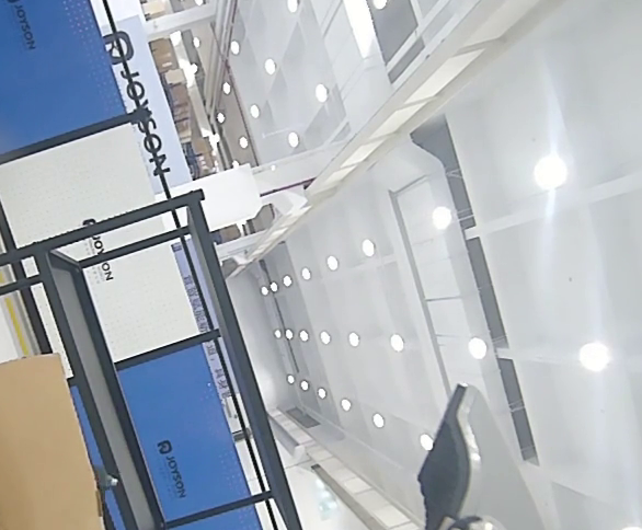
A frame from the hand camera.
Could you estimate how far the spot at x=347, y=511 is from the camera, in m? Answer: About 6.588 m from the camera.
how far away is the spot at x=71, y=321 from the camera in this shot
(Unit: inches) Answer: The depth is 41.3 in.
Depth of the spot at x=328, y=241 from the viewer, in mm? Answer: It's about 7463 mm away.
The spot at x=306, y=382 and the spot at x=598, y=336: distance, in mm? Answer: That's roughly 3499 mm.
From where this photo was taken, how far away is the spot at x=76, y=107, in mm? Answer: It's roughly 3090 mm from the lens.
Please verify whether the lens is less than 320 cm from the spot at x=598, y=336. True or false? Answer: False
